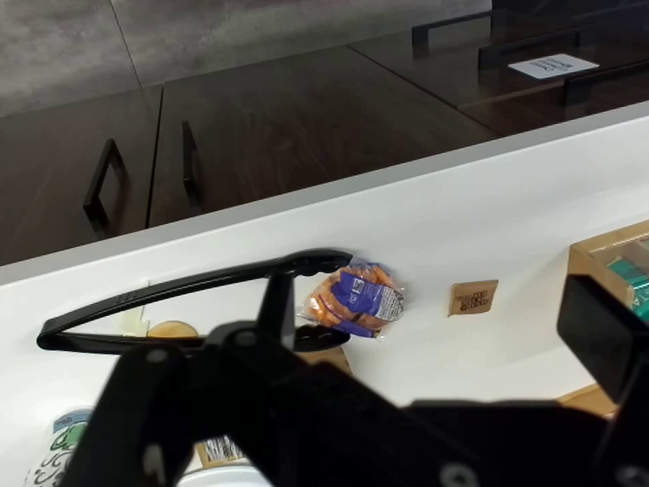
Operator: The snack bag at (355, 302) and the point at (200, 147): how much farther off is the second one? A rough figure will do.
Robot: ~17 cm.
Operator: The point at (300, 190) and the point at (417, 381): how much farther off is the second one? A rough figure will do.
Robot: ~17 cm.
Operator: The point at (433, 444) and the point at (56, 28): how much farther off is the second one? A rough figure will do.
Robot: ~111 cm.
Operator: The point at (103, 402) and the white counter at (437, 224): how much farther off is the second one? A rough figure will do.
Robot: ~42 cm.
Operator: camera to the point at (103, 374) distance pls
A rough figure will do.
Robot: ~50 cm.
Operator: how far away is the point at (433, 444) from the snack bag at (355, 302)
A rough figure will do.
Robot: ~43 cm.
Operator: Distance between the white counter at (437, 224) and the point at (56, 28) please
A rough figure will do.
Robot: ~112 cm.
